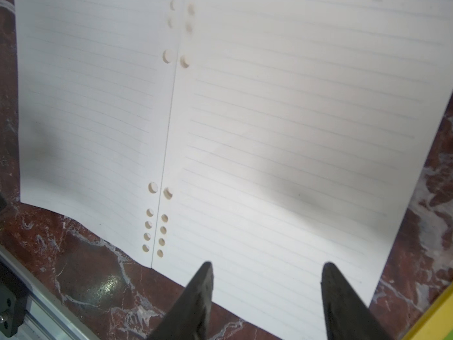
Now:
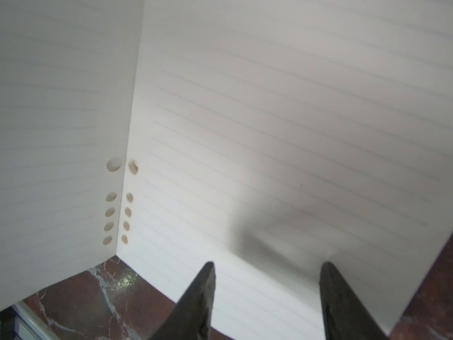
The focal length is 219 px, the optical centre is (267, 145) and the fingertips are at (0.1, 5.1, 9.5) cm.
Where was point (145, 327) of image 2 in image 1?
[157, 297]
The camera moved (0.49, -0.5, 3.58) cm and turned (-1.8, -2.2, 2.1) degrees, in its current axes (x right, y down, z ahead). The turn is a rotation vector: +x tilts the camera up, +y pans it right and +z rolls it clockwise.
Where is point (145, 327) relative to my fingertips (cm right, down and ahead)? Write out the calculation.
In image 1: (157, 297)
Lens distortion: small
Without the rotation = (157, 297) rotated by (1.8, 2.2, -2.1) degrees = (175, 288)
Shift in y = 288 − 327 = -39 px
Pixels from centre = 288 − 145 = 143 px
Depth = (focal length × move down − pixels from centre × move ahead) ÷ shift = (219 × (-0.5) − 143 × 3.58) ÷ (-39) = (-109.5 − 511.94) ÷ (-39) = -621.44 ÷ (-39) = 15.9 cm
Right of the camera ≈ -8.9 cm
Down from the camera ≈ 12.4 cm
From the fingertips = (right, down, depth) − fingertips = (-8.9, 12.4, 15.9) − (0.1, 5.1, 9.5) = (-9.0, 7.3, 6.4) cm
Between the fingers? no
